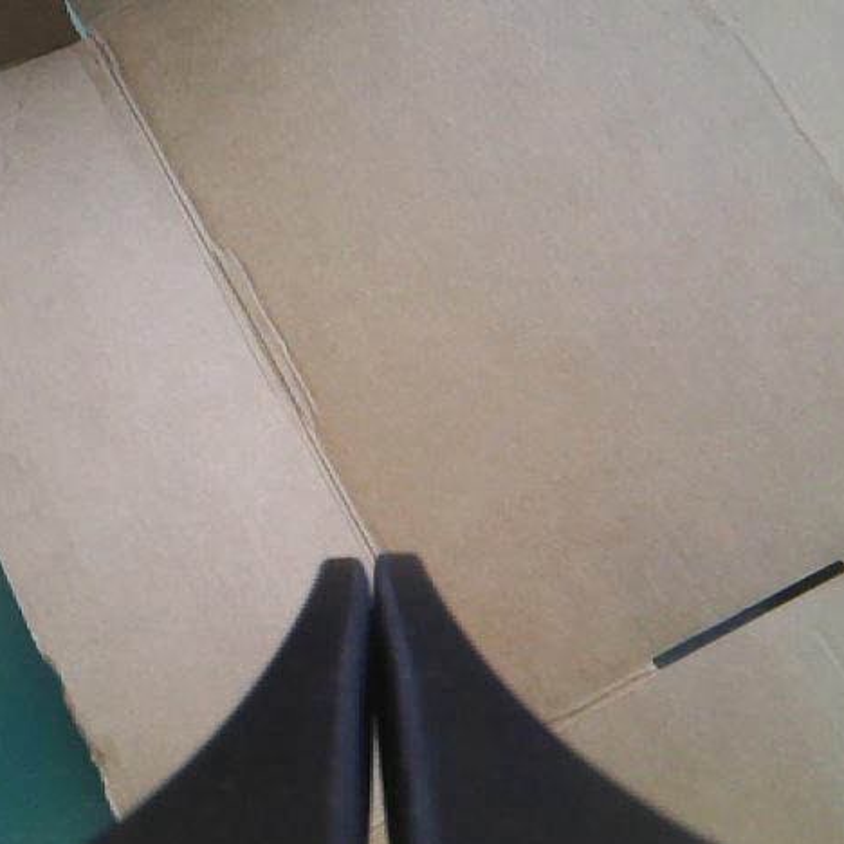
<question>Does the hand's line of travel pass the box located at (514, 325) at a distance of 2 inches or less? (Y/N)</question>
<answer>N.</answer>
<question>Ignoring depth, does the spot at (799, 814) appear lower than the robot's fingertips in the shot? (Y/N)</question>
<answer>Y.</answer>
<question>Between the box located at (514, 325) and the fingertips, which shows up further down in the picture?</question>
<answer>The fingertips.</answer>
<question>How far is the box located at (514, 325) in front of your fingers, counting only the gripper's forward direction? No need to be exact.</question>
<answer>22 centimetres.</answer>
